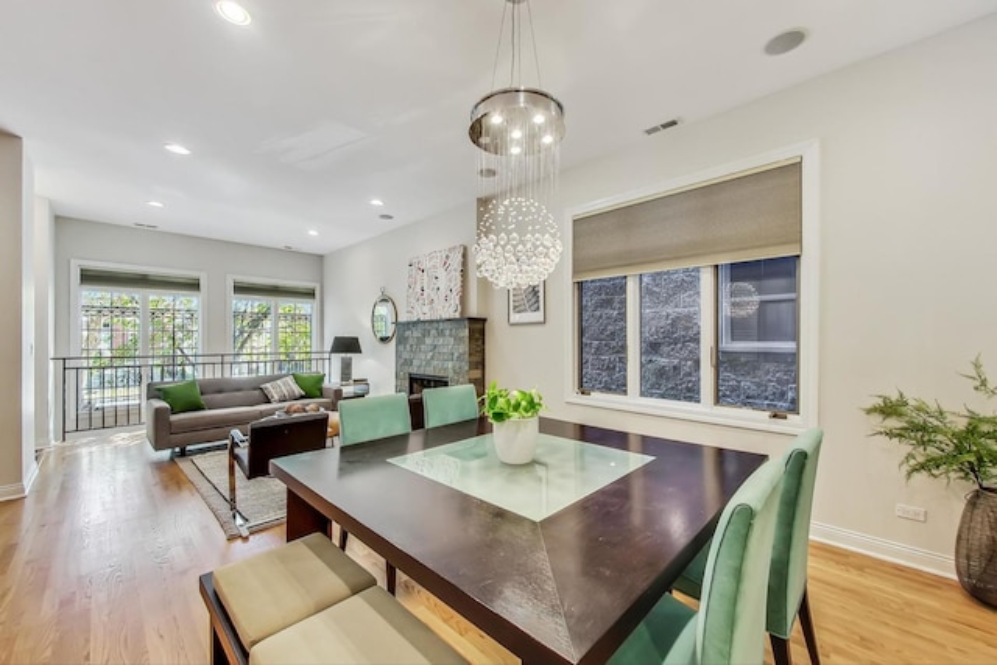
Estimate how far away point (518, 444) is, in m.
1.778
